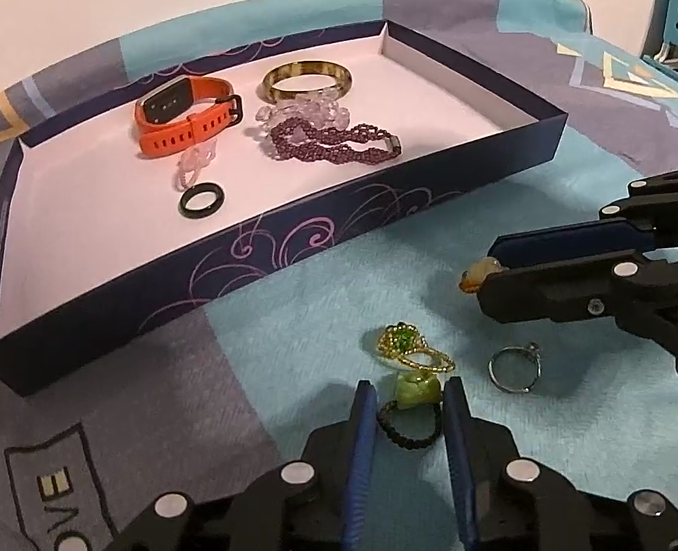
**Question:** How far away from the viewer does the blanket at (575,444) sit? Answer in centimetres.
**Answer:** About 11.5 cm.

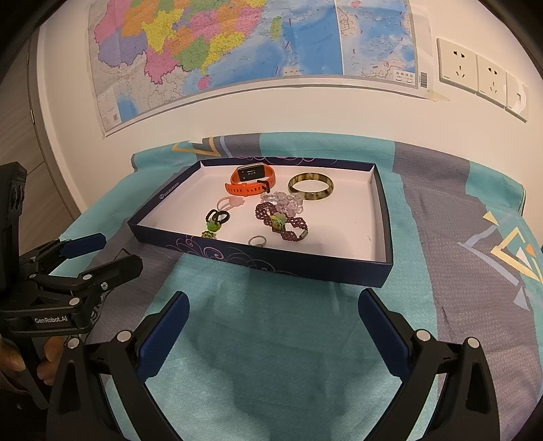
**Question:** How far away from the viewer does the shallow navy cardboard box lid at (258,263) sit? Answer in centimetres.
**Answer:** About 18.2 cm.

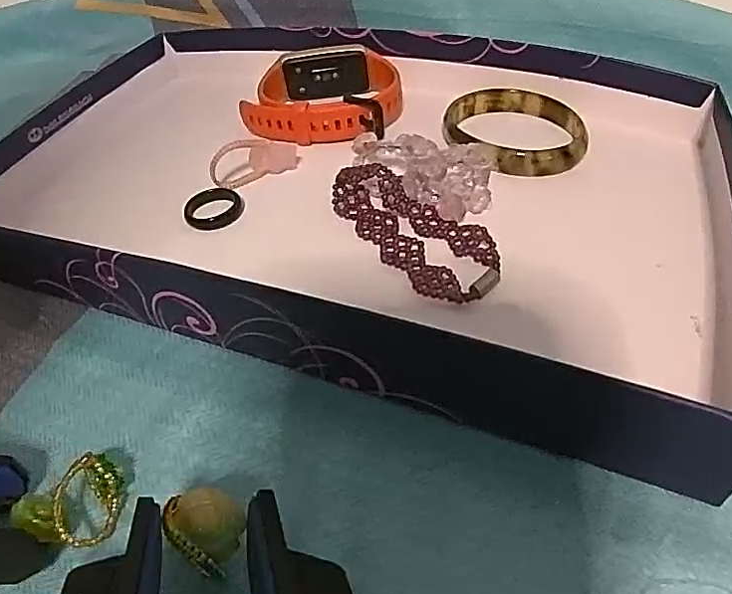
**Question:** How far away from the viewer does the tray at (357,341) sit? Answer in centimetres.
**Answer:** About 14.7 cm.

